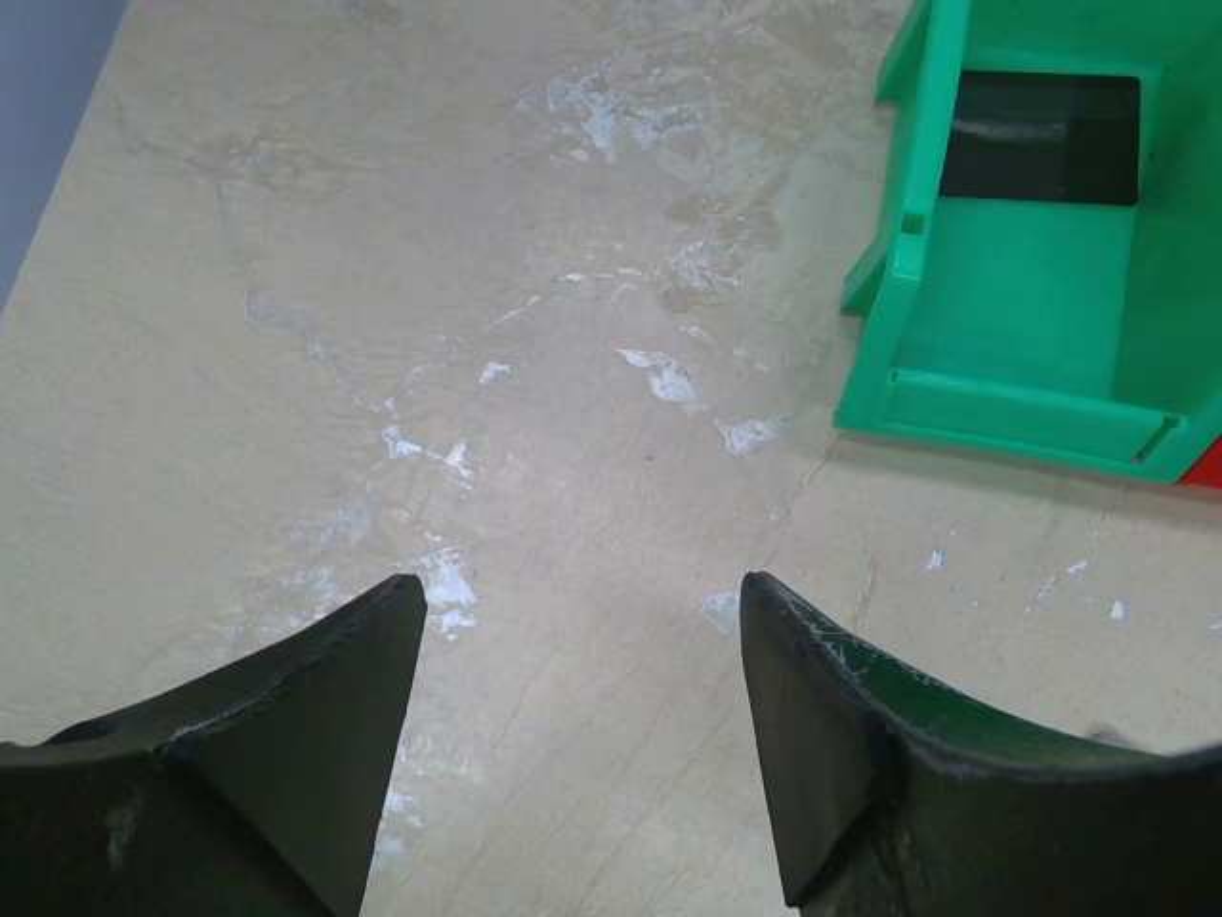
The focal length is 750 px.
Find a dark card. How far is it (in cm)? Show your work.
Pixel: (1041, 138)
Edge pixels: (1038, 199), (1044, 74)
Apparent size = √((1044 − 1038)² + (199 − 74)²) = 125 px
Real size ≈ 5.2 cm
Distance = focal length × real size / apparent size = 750 × 5.2 / 125 = 31.2 cm
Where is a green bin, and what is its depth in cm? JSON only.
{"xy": [1012, 325], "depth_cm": 29.2}
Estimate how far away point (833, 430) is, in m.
0.29
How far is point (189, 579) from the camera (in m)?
0.31
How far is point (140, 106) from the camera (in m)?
0.33
